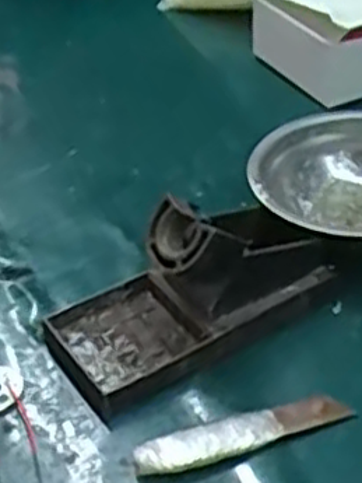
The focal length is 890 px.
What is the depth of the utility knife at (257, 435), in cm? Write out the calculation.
Opposite edges: (134, 465), (347, 405)
Actual size parallel to the image plane ≈ 10.4 cm
Apparent size = sqrt((347 - 134)^2 + (465 - 405)^2) = 221 px
Depth = focal length * actual size / apparent size = 890 * 10.4 / 221 = 41.9 cm
